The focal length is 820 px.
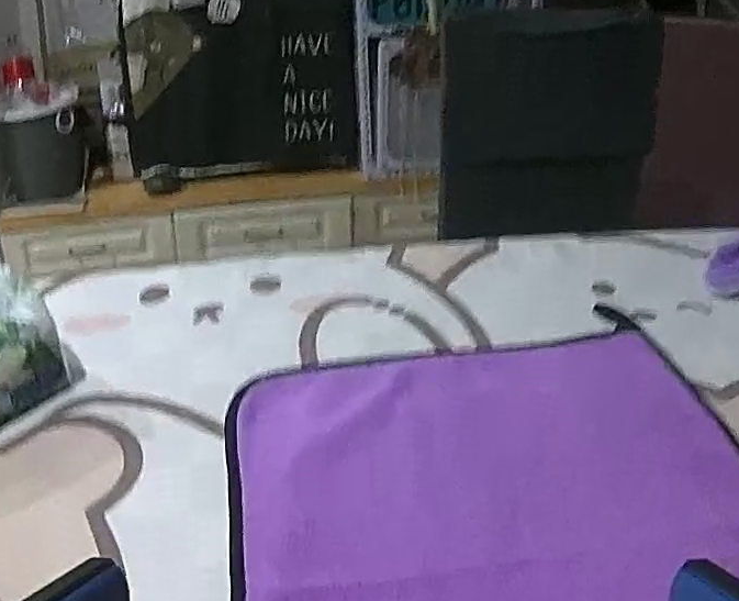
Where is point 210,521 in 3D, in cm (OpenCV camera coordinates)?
(-8.5, 11.5, 41.6)

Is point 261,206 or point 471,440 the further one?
point 261,206

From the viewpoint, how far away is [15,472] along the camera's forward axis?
17.66 inches

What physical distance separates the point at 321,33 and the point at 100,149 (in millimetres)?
739

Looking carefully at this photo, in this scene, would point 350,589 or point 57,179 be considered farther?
point 57,179

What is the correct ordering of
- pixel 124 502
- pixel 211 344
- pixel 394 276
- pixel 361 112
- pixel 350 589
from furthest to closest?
pixel 361 112
pixel 394 276
pixel 211 344
pixel 124 502
pixel 350 589

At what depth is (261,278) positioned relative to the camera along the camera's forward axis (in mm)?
653

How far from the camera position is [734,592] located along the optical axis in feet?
0.385

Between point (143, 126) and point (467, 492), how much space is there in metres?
1.951

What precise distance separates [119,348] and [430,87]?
1.693 m

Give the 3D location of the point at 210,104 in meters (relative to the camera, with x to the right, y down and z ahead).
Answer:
(-0.429, -0.531, 2.151)

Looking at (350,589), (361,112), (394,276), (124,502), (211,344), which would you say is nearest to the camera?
(350,589)

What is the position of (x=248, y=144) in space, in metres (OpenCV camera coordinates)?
(-0.332, -0.430, 2.217)

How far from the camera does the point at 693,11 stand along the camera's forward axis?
6.655 ft

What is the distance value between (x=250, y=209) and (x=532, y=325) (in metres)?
1.705

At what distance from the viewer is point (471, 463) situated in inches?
17.60

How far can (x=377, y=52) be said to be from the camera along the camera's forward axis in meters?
2.072

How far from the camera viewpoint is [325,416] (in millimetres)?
484

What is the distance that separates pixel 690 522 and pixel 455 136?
959 mm

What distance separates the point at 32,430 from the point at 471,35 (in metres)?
0.941

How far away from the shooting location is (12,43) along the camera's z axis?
86.96 inches

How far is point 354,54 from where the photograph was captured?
6.943ft

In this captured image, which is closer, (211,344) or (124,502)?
(124,502)
